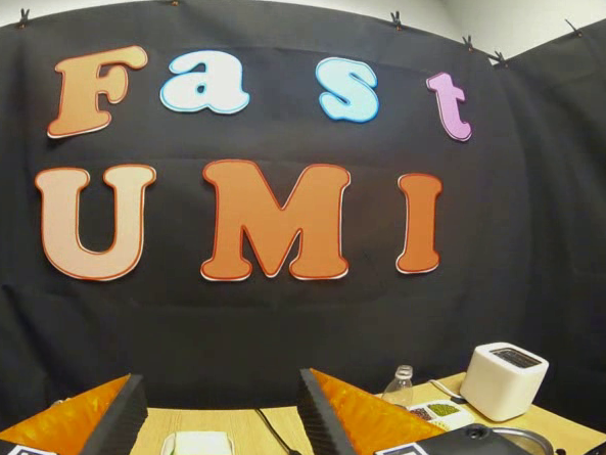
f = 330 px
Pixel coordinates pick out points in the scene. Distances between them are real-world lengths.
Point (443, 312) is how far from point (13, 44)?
approx. 177 centimetres

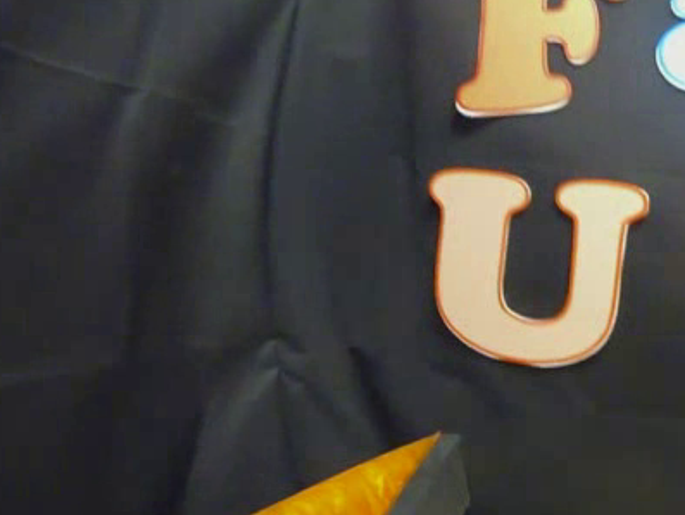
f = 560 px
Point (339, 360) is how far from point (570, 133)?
approx. 46 centimetres

